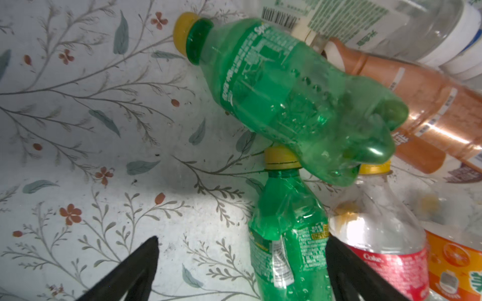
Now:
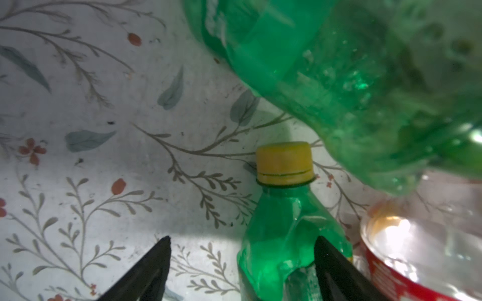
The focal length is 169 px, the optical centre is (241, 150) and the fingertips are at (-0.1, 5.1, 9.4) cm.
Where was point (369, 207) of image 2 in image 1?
[336, 208]
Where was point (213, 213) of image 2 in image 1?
[225, 216]
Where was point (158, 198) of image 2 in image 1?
[186, 206]
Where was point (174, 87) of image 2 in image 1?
[199, 131]
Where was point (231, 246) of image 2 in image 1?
[238, 241]
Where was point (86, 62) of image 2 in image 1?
[144, 117]
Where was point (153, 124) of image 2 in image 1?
[185, 155]
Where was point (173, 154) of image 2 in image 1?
[198, 174]
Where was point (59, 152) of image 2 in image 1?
[121, 175]
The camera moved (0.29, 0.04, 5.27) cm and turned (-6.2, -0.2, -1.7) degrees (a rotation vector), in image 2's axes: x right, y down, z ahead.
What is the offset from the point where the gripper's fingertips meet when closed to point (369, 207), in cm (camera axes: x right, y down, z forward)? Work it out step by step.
Same point in image 1: (336, 208)
Lens distortion: small
With the camera's turn undone = (336, 208) rotated by (6.2, 0.2, 1.7) degrees = (332, 191)
Parallax in x = 332 - 369 = -37 px
Pixels from centre = 332 - 241 = 91 px
Depth = (focal length × move right - pixels from centre × move ahead) / parallax = (169 × 0.29 - 91 × 5.27) / (-37) = (49.01 - 479.57) / (-37) = -430.56 / (-37) = 11.6 cm
Right of the camera ≈ 8.8 cm
Down from the camera ≈ 3.6 cm
Offset = (right, down, depth) - fingertips = (8.8, 3.6, 11.6) - (-0.1, 5.1, 9.4) = (8.9, -1.5, 2.2) cm
Would closing now pinch that exact spot? no
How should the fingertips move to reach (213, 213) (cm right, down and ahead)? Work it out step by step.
Same point in image 1: (225, 216)
Lens distortion: small, but non-square pixels can throw off triangulation
Depth by eye ≈ 11.5 cm
Right of the camera ≈ -1.9 cm
Down from the camera ≈ 4.0 cm
Offset = (right, down, depth) - fingertips = (-1.9, 4.0, 11.5) - (-0.1, 5.1, 9.4) = (-1.8, -1.1, 2.1) cm
Would closing now pinch that exact spot? no
